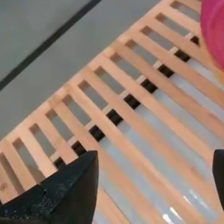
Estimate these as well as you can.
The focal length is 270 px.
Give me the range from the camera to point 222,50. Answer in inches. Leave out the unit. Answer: 9.9
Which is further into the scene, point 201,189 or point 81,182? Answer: point 201,189
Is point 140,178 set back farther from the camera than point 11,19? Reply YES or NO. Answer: NO.
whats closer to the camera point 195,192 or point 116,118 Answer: point 195,192
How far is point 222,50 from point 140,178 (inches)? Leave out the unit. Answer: 6.1
